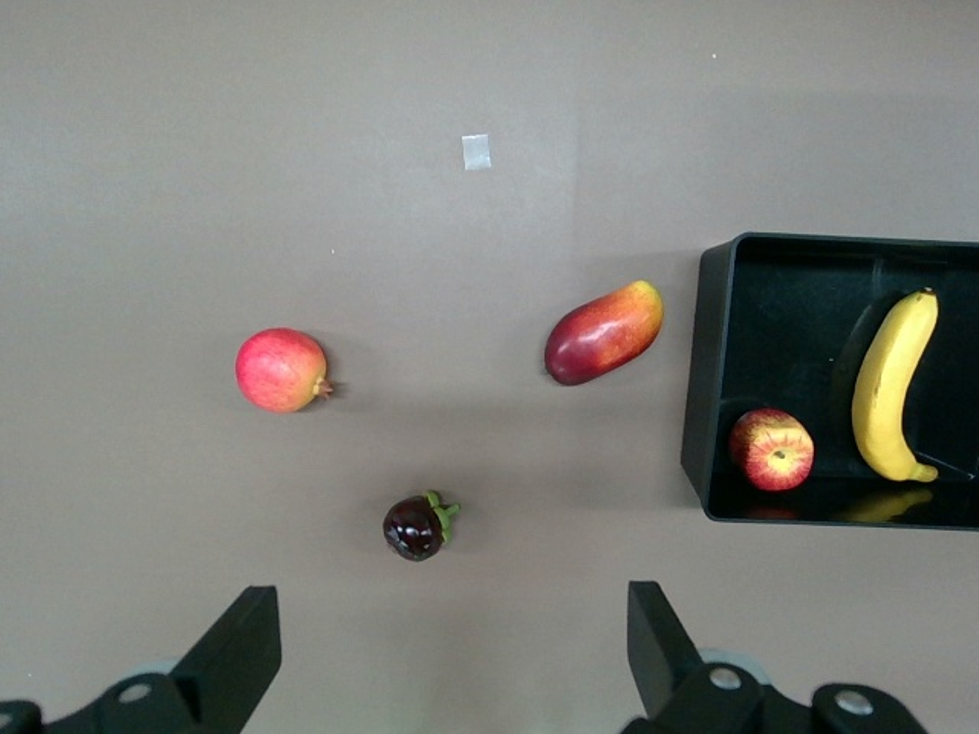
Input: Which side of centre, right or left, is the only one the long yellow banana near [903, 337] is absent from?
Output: Left
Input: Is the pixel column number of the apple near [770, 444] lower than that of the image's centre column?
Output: No
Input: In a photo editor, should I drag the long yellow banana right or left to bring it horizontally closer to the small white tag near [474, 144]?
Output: Left
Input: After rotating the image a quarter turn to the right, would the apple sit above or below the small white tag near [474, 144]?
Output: Below
